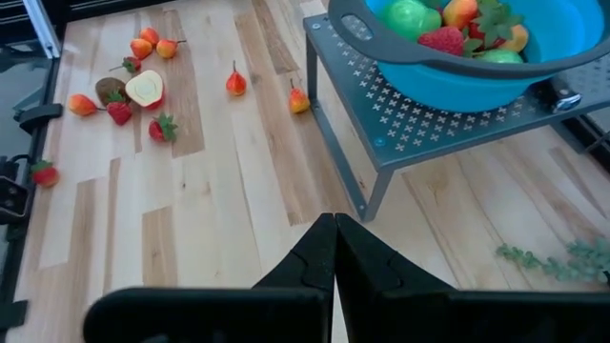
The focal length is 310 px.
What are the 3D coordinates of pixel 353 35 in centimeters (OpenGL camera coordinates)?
(3.3, 9.5, -21.4)

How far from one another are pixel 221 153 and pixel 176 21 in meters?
0.346

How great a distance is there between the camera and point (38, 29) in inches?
21.61

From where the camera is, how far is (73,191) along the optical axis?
41.1 cm

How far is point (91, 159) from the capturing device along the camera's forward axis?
437 mm

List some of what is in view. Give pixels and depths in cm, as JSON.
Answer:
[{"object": "grey perforated stand", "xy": [419, 119], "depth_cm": 27.5}]

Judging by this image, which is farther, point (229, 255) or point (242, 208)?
point (242, 208)

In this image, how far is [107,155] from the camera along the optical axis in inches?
17.32

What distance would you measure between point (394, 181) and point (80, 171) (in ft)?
1.410

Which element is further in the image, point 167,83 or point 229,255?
point 167,83

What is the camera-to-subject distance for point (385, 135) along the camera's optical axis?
0.879 ft

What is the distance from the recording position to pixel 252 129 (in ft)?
1.487

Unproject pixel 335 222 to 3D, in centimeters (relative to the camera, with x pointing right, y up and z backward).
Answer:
(0.9, -1.5, -9.6)

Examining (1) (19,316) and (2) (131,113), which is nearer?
(1) (19,316)

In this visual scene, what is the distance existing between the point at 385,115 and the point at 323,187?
14.7 cm

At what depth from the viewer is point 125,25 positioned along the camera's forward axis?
1.983 feet

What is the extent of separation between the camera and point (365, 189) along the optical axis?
15.51 inches

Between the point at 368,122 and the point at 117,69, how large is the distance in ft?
1.586
